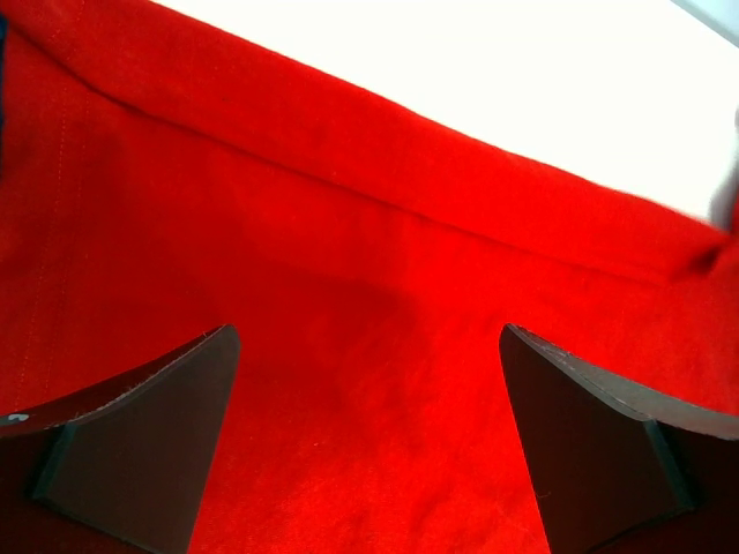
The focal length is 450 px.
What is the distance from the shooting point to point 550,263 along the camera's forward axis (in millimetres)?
232

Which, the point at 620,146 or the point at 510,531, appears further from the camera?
the point at 620,146

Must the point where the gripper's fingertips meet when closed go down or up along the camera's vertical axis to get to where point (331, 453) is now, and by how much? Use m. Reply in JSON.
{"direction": "down", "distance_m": 0.050}

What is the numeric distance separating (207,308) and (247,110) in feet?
0.256

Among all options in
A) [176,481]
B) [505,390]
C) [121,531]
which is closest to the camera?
[121,531]

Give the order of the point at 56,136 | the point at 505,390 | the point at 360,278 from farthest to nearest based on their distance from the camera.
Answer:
the point at 505,390, the point at 360,278, the point at 56,136

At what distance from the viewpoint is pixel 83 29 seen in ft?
0.496

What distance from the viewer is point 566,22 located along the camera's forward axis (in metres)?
0.248

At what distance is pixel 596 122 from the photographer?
9.90 inches

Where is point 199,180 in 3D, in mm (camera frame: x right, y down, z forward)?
(-64, -38, 166)

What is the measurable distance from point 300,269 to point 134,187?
0.215 feet

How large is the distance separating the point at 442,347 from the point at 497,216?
70 millimetres

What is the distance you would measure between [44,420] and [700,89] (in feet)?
1.234

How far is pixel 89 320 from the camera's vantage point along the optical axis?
15.0cm

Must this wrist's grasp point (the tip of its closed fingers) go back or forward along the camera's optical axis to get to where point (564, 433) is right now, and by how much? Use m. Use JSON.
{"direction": "back", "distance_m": 0.048}

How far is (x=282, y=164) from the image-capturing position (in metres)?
0.179

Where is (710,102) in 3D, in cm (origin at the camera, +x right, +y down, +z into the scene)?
(22.3, -12.0, 29.5)

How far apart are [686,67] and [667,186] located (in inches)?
3.29

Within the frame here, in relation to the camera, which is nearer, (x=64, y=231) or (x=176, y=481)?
(x=176, y=481)

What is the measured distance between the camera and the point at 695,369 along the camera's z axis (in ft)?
0.888

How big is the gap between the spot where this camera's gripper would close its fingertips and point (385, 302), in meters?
0.046

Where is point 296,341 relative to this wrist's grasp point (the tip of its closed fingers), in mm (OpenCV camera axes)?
(-28, 5, 28)

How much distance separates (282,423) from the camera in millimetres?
173

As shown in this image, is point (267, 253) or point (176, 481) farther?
point (267, 253)

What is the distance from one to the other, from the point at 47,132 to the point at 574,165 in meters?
0.236

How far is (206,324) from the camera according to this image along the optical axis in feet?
0.539

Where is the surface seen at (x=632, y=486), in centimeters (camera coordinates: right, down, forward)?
(4.4, 3.4, 7.5)
